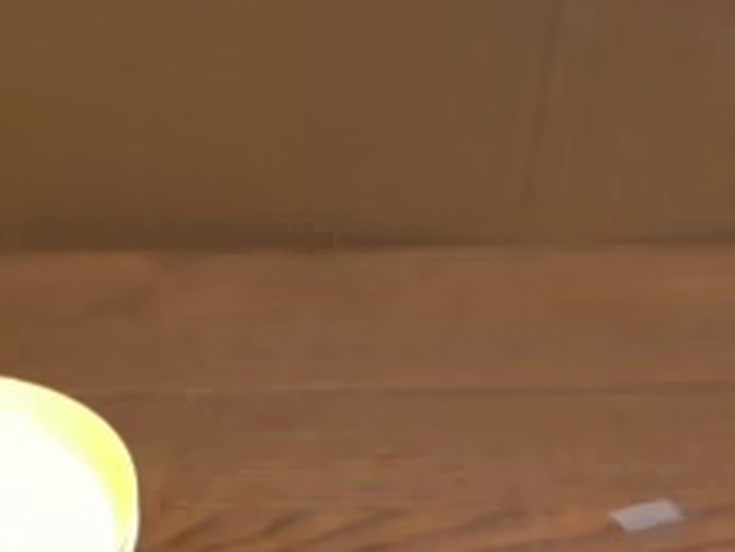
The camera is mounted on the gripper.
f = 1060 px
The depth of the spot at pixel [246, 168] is 60.8 centimeters.
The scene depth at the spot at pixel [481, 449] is 44.1 centimeters.
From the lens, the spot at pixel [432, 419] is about 46.1 centimeters away.
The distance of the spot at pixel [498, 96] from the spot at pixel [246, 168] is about 14.4 centimeters.
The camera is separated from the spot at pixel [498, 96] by 60.3 centimeters.
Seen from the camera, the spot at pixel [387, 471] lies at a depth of 42.3 centimeters.
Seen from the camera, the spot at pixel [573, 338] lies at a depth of 53.5 centimeters.
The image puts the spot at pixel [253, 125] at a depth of 59.6 centimeters.
